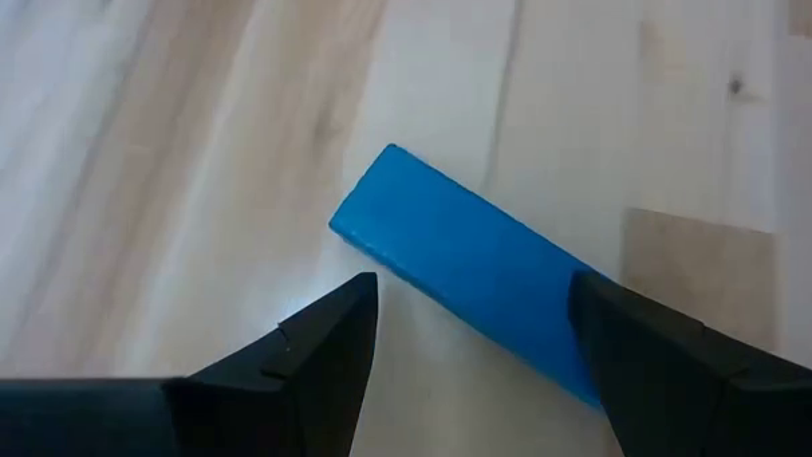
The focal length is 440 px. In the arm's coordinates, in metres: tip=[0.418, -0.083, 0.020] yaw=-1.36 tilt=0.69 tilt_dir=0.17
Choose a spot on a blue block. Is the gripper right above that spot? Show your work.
Blue block: pixel (456, 251)
Spot straight below the gripper: (472, 296)
Error right in the image ≈ -0.005 m
Error up in the image ≈ 0.010 m
Image right, in the arm's axes = (cos(yaw), sin(yaw)) = (cos(-1.36), sin(-1.36)) = (0.209, -0.978)
Image up, in the arm's axes = (-sin(yaw), cos(yaw)) = (0.978, 0.209)
Move = error right × image right + error up × image up = -0.005 × (0.209, -0.978) + 0.010 × (0.978, 0.209) = (0.009, 0.007) m
Target = tip + move = (0.418, -0.083) + (0.009, 0.007) = (0.427, -0.076) m
Length of the move = √(0.009² + 0.007²) = 0.011 m
Lined up (within 0.02 m)? 0.011 < 0.02, so yes
